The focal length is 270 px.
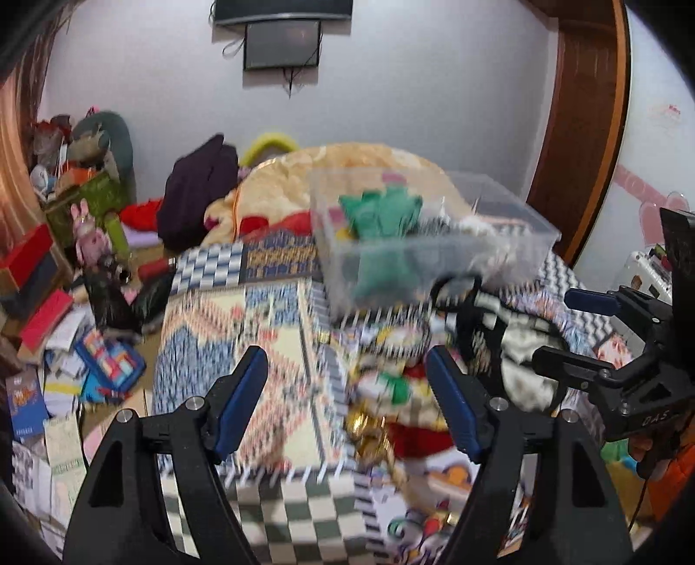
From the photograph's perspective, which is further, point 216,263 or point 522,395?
point 216,263

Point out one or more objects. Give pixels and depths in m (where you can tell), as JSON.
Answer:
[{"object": "clear plastic storage bin", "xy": [434, 243]}, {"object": "tan blanket", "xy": [347, 165]}, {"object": "green knitted glove", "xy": [382, 213], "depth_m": 0.238}, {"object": "dark purple garment", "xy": [195, 191], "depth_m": 0.672}, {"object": "patterned quilt", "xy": [278, 347], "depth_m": 0.205}]

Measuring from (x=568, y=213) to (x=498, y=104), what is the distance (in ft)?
3.256

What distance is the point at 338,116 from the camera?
1.350m

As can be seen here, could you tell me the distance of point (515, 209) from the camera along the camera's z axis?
28.7cm

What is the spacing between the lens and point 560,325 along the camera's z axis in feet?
0.744

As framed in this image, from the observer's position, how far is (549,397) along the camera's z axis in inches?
5.75

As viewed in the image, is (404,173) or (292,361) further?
(404,173)

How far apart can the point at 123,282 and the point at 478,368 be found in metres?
0.882

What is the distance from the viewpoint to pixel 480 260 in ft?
0.733

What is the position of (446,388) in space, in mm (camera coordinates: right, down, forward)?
(36, 39, 87)

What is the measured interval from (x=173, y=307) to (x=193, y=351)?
0.224ft

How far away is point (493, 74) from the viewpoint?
4.124 feet

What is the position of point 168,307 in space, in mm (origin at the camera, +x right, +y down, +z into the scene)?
(-185, 28, 229)

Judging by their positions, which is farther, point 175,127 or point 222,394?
point 175,127

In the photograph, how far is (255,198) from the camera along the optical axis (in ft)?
2.190

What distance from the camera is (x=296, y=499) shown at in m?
0.119

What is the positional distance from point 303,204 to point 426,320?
0.553 metres
